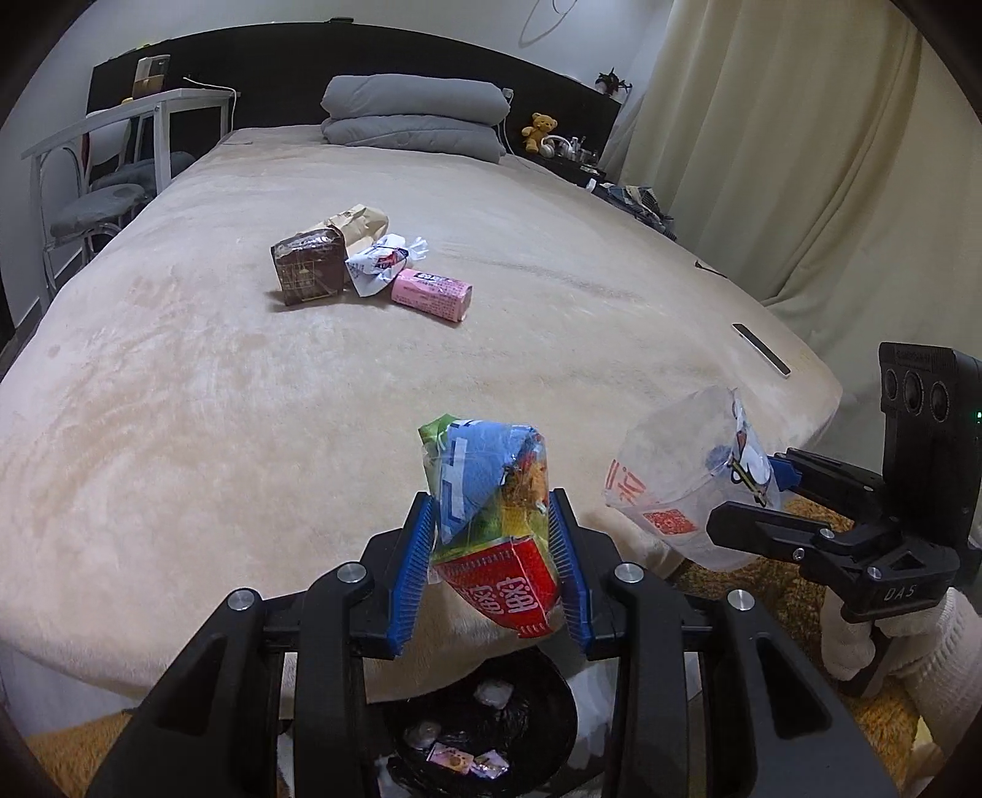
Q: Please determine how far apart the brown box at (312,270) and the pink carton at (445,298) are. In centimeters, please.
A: Looks like 10.9 cm.
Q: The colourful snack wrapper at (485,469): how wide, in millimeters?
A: The colourful snack wrapper at (485,469): about 29 mm.
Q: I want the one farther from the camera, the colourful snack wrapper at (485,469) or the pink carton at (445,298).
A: Probably the pink carton.
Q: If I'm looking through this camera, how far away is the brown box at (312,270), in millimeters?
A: Close to 253 mm.
